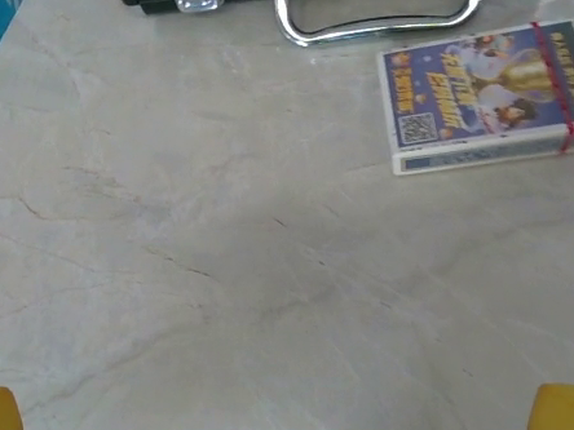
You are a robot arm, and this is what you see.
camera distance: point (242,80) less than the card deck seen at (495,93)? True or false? false
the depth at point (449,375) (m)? Around 0.191 metres.
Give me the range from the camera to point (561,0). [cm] 25.6 centimetres or so.
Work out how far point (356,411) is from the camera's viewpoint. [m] Depth: 0.192 metres.
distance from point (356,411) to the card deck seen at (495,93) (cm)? About 14.3 centimetres.
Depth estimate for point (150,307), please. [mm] It's roughly 228 millimetres from the lens.
